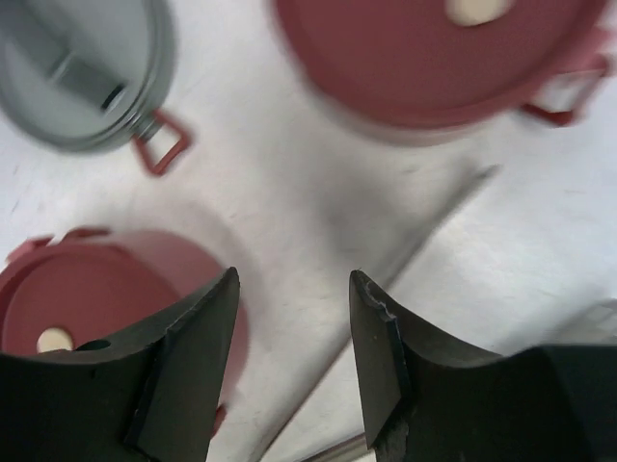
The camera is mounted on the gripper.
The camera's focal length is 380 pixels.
Tell me how far into the scene the surface at (182, 262) sits, measured from the camera. Answer in centimeters. Roughly is fine. -> 23
Estimate, in the real 3D scene, the distance from the surface at (338, 255) to the surface at (576, 36). Answer in centimeters. Roughly is fine. -> 16
When you look at this picture and think about how far things are from the camera, which would you say is nearer, the surface at (545, 100) or the grey top cover seen at (82, 63)? -> surface at (545, 100)
Say the depth of the surface at (338, 255). Answer in centimeters. Roughly is fine. -> 25
